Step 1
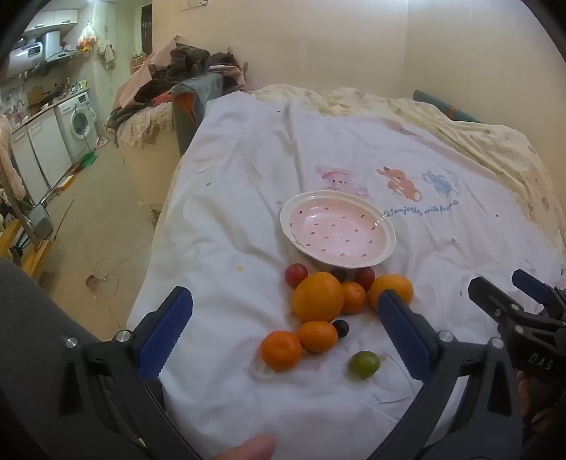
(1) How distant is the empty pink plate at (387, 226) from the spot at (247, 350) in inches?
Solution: 12.0 in
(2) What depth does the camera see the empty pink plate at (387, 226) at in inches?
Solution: 14.2 in
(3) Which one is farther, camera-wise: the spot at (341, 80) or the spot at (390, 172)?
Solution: The spot at (341, 80)
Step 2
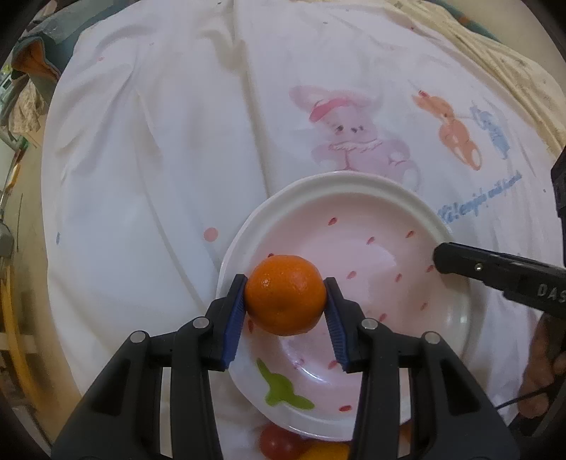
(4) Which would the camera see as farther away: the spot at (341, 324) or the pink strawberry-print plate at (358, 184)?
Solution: The pink strawberry-print plate at (358, 184)
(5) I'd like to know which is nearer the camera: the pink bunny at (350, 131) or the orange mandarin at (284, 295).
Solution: The orange mandarin
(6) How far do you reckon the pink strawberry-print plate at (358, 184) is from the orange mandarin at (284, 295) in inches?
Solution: 4.4 in
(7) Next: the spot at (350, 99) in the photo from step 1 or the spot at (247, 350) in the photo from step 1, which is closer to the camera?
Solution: The spot at (247, 350) in the photo from step 1
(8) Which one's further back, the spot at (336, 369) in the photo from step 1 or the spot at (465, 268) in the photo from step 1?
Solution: The spot at (465, 268) in the photo from step 1
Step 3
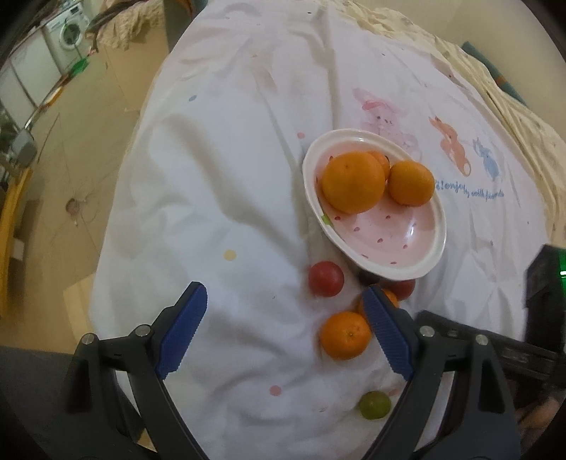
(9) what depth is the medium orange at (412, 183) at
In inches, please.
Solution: 8.5 in
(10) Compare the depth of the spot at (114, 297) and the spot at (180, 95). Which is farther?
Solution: The spot at (180, 95)
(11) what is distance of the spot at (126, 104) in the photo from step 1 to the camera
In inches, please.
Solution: 24.5 in
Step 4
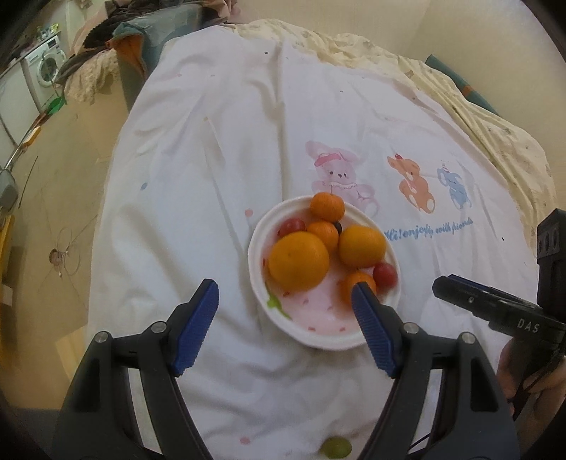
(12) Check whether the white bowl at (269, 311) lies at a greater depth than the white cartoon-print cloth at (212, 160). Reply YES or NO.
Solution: NO
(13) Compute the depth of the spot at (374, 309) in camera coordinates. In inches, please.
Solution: 3.4 in
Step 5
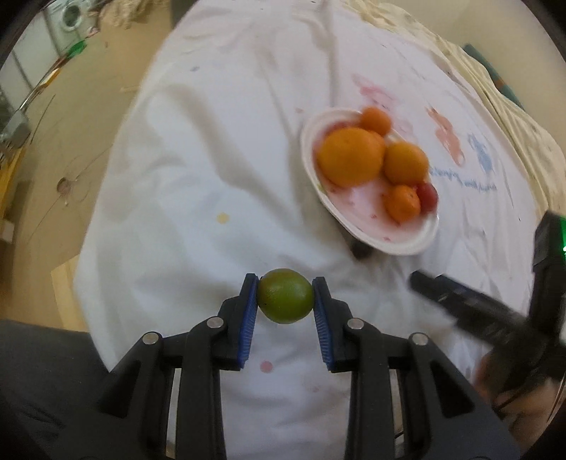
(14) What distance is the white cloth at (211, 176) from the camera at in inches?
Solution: 7.1 in
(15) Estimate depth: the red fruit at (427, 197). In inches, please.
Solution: 8.6 in
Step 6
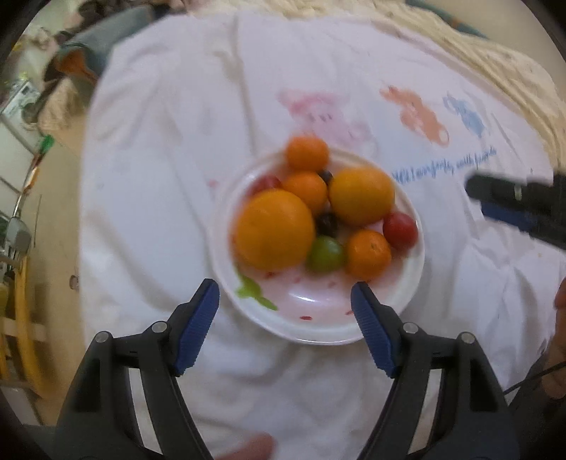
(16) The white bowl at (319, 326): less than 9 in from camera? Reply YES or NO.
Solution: YES
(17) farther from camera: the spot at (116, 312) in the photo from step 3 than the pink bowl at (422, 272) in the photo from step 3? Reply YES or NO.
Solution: NO
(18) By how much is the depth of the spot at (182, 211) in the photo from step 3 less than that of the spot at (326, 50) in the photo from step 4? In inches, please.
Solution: 19.4 in
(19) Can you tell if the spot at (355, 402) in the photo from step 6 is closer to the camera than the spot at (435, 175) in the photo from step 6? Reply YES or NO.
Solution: YES
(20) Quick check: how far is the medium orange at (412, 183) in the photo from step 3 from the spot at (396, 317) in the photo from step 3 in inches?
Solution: 7.5 in
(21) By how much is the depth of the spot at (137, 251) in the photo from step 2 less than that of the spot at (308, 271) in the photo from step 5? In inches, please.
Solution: 2.2 in
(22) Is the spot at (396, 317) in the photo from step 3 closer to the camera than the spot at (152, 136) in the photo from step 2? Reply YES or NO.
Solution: YES
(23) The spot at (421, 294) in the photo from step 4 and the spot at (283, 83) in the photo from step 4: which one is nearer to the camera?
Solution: The spot at (421, 294) in the photo from step 4
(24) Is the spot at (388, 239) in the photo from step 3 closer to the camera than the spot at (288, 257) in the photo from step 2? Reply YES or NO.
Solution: NO
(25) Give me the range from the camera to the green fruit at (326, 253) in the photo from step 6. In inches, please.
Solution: 7.0 in
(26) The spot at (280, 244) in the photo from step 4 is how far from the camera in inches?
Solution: 8.9 in
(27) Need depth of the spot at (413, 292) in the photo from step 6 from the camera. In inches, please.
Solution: 6.1 in
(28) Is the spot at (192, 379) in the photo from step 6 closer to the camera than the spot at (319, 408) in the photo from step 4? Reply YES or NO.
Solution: YES
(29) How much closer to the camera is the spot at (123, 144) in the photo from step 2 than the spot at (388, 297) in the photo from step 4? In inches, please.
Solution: 3.6 in
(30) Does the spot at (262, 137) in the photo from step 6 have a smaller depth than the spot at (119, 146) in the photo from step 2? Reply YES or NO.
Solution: NO
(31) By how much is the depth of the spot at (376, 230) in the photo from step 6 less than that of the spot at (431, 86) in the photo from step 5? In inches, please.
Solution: 7.1 in
